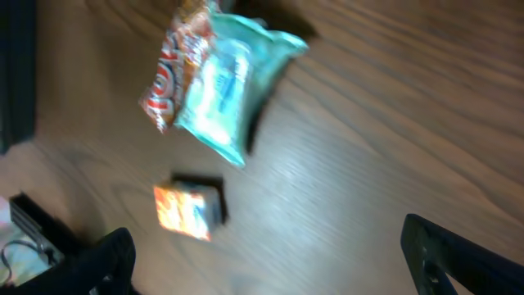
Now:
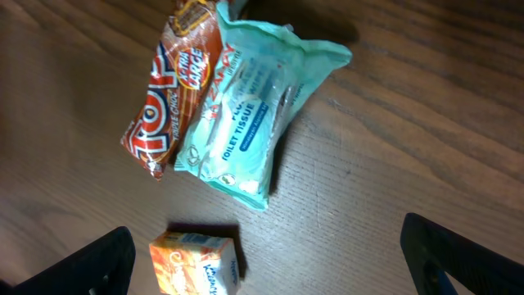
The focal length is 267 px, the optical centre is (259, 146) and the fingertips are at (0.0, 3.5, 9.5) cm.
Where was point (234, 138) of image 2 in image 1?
[214, 102]
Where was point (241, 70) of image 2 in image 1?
[219, 50]
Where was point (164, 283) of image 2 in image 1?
[162, 216]
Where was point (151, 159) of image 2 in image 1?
[159, 116]
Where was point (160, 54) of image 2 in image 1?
[168, 35]
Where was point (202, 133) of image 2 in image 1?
[193, 98]
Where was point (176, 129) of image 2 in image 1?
[179, 95]
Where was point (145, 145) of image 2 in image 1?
[154, 104]
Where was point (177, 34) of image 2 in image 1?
[181, 21]
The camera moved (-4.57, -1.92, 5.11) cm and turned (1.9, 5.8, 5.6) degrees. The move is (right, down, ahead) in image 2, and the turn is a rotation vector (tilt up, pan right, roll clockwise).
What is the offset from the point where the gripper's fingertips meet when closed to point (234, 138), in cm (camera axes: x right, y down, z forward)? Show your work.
Same point in image 1: (214, 102)
Lens distortion: small
With the camera's turn undone = (214, 102) rotated by (-1.9, -5.8, -5.6) degrees = (182, 116)
Disparity in x = 182 - 234 = -52 px
Pixels from centre = 182 - 259 = -77 px
Depth = (focal length * move right - pixels from centre * move ahead) / disparity = (267 * (-4.57) - (-77) * 5.11) / (-52) = (-1220.19 - (-393.47)) / (-52) = -826.72 / (-52) = 15.9 cm
Right of the camera = (x - centre x) * depth / focal length = (234 - 259) * 15.9 / 267 = -1.5 cm
Down from the camera = (y - centre y) * depth / focal length = (138 - 146) * 15.9 / 267 = -0.5 cm
From the fingertips = (right, down, depth) - fingertips = (-1.5, -0.5, 15.9) - (0.0, 3.5, 9.5) = (-1.5, -4.0, 6.4) cm
Between the fingers? no
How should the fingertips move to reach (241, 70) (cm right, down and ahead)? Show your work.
Same point in image 1: (219, 50)
Lens distortion: small
With the camera's turn undone = (219, 50) rotated by (-1.9, -5.8, -5.6) degrees = (183, 64)
Disparity in x = 183 - 241 = -58 px
Pixels from centre = 183 - 259 = -76 px
Depth = (focal length * move right - pixels from centre * move ahead) / disparity = (267 * (-4.57) - (-76) * 5.11) / (-58) = (-1220.19 - (-388.36)) / (-58) = -831.83 / (-58) = 14.3 cm
Right of the camera = (x - centre x) * depth / focal length = (241 - 259) * 14.3 / 267 = -1.0 cm
Down from the camera = (y - centre y) * depth / focal length = (70 - 146) * 14.3 / 267 = -4.1 cm
From the fingertips = (right, down, depth) - fingertips = (-1.0, -4.1, 14.3) - (0.0, 3.5, 9.5) = (-1.0, -7.6, 4.8) cm
Between the fingers? no
